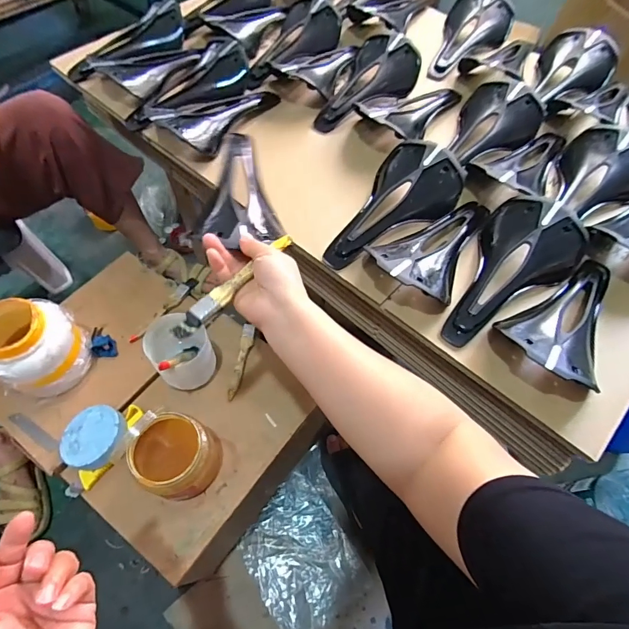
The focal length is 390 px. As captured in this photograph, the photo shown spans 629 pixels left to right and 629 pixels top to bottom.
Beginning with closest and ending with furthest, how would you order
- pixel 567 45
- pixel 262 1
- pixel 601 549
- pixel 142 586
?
pixel 601 549 < pixel 142 586 < pixel 567 45 < pixel 262 1

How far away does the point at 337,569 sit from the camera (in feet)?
2.295

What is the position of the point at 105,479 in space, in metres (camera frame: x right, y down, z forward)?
(-0.314, 0.251, 0.562)

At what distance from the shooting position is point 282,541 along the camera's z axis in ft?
2.399

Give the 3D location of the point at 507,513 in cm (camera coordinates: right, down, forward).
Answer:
(11.8, 12.4, 22.9)

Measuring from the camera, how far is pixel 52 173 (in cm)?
73.0

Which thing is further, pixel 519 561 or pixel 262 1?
pixel 262 1

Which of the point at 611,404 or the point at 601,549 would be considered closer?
the point at 601,549

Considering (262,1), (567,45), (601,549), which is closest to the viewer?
(601,549)

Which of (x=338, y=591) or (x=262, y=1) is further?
(x=262, y=1)

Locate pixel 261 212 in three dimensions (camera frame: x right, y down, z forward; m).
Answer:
(-0.070, -0.127, 0.533)

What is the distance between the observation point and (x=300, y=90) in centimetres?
77.1

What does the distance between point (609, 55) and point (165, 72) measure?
2.572 feet

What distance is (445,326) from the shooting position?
1.652ft

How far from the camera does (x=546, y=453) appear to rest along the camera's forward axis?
0.475m

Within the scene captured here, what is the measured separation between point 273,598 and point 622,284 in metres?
0.758

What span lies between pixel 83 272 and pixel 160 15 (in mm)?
624

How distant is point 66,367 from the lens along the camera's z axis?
60.9cm

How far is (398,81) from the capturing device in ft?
2.435

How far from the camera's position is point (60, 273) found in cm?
102.9

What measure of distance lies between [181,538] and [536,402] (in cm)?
49.9

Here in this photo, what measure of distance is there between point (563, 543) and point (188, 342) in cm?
60.4

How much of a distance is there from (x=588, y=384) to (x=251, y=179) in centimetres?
47.3
